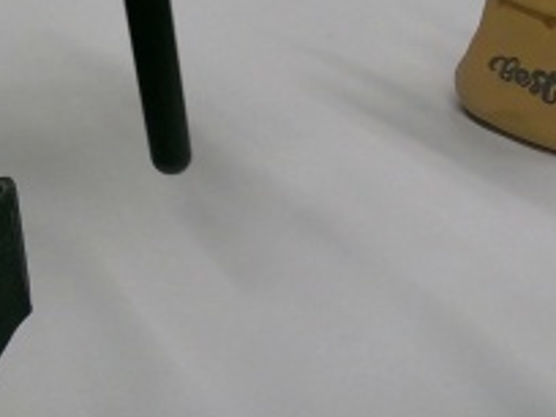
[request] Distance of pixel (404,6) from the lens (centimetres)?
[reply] 39.2 centimeters
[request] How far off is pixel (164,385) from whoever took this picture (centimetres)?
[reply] 16.7 centimeters
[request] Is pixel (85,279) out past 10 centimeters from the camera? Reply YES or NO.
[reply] YES
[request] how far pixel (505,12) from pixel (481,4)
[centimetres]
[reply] 17.5 centimeters
